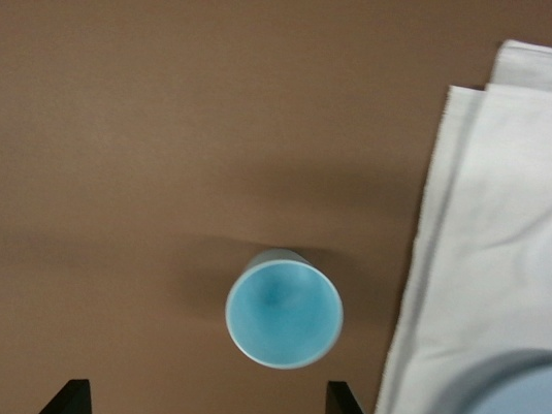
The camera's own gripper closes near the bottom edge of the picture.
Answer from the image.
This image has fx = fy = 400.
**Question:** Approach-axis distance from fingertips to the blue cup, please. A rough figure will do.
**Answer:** The blue cup: 184 millimetres.

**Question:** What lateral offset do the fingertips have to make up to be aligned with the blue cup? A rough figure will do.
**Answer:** 54 millimetres to the right to line up with the blue cup.

